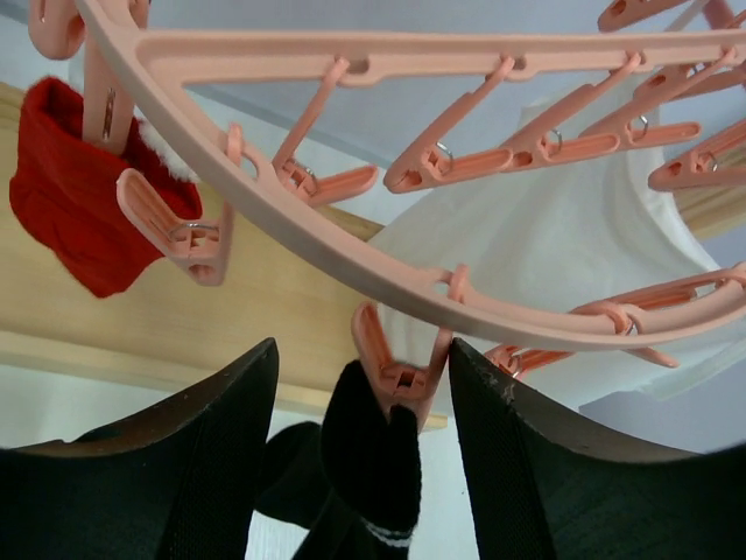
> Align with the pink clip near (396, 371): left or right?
right
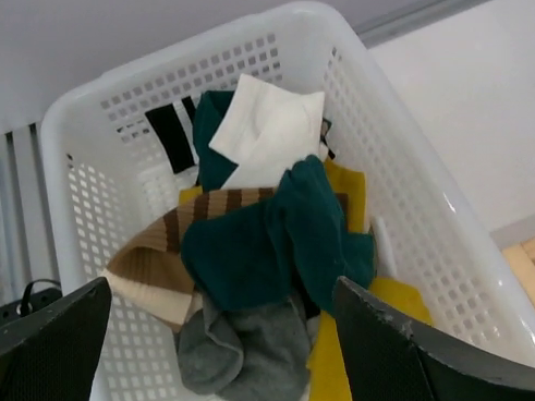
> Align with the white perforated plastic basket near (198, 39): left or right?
left
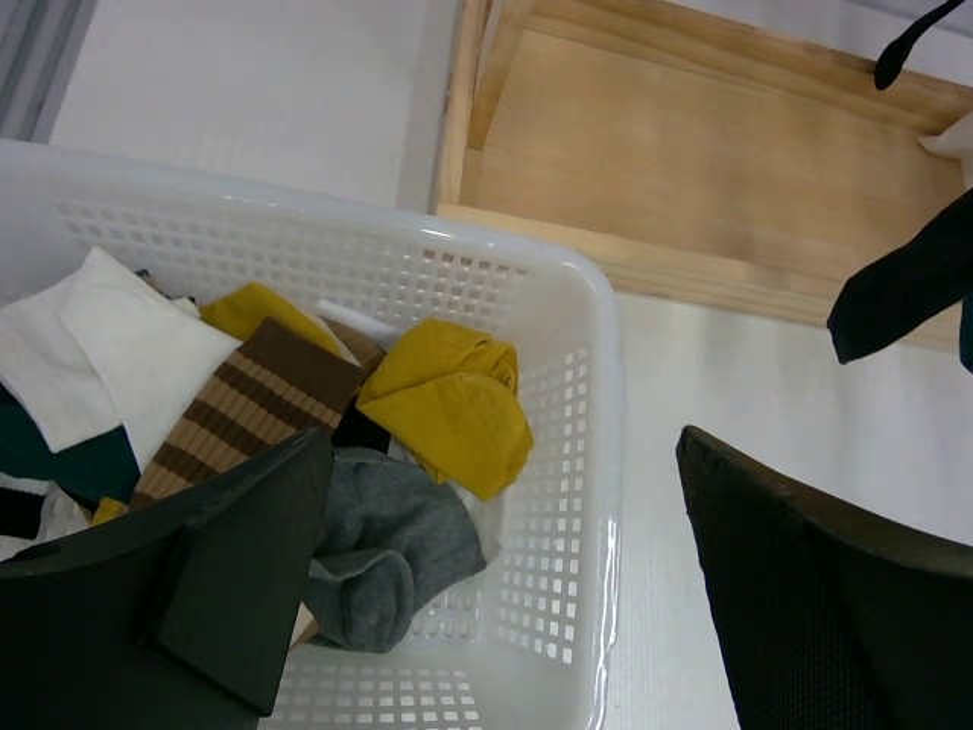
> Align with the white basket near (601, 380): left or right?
right
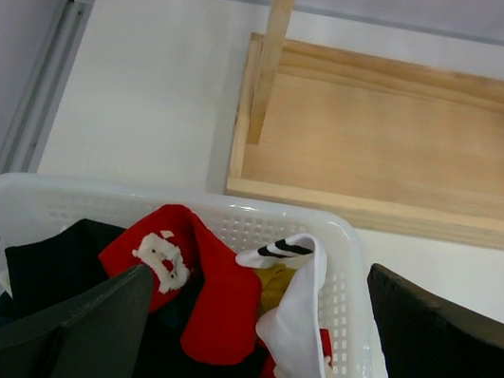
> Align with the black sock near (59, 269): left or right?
left
